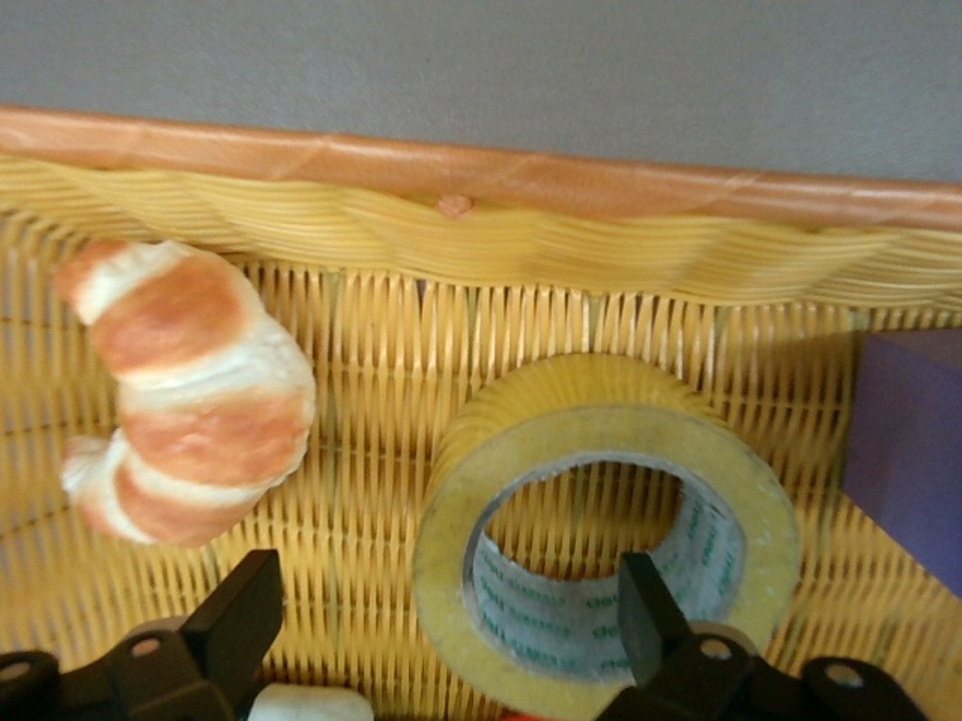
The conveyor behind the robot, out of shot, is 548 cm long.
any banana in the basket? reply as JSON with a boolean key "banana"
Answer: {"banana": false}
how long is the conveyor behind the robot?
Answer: The conveyor is 548 cm long.
In the wrist camera image, what side-to-side and up-down translation aligns the tool tip with the toy croissant at (188, 394), in inches?
Answer: left by 2.8; up by 2.2
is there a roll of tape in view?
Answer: Yes, there's a roll of tape in view.
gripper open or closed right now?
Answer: It's open
